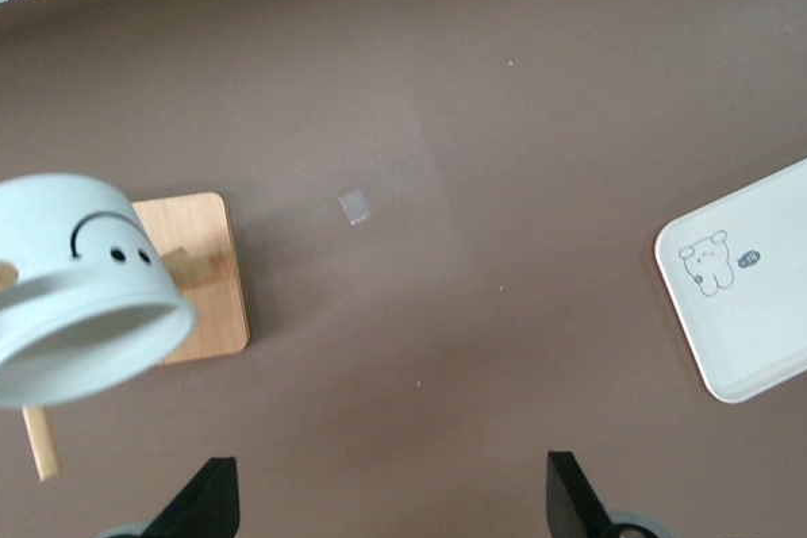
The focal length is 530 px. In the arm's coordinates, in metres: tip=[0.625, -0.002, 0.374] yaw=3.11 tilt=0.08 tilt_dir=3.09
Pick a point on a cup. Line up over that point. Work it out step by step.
Cup: pixel (73, 295)
Where the gripper would land: (389, 296)
Gap right in the picture ≈ -0.171 m
Gap up in the picture ≈ 0.041 m
Picture right, in the arm's axes = (cos(yaw), sin(yaw)) = (cos(3.11), sin(3.11)) = (-1.000, 0.032)
Picture up, in the arm's axes = (-sin(yaw), cos(yaw)) = (-0.032, -1.000)
Move = gap right * picture right + gap up * picture up = -0.171 * (-1.000, 0.032) + 0.041 * (-0.032, -1.000) = (0.170, -0.046) m
New position = tip + move = (0.625, -0.002) + (0.170, -0.046) = (0.795, -0.048) m
Distance to move = sqrt(0.170^2 + (-0.046)^2) = 0.176 m
Lined up before the move (within 0.02 m)? 0.176 >= 0.02, so no
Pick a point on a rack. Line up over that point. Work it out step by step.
Rack: pixel (219, 281)
Where the gripper would land: (389, 296)
Gap right in the picture ≈ -0.167 m
Gap up in the picture ≈ 0.022 m
Picture right, in the arm's axes = (cos(yaw), sin(yaw)) = (cos(3.11), sin(3.11)) = (-1.000, 0.032)
Picture up, in the arm's axes = (-sin(yaw), cos(yaw)) = (-0.032, -1.000)
Move = gap right * picture right + gap up * picture up = -0.167 * (-1.000, 0.032) + 0.022 * (-0.032, -1.000) = (0.166, -0.027) m
New position = tip + move = (0.625, -0.002) + (0.166, -0.027) = (0.791, -0.029) m
Distance to move = sqrt(0.166^2 + (-0.027)^2) = 0.168 m
Lined up before the move (within 0.02 m)? 0.168 >= 0.02, so no
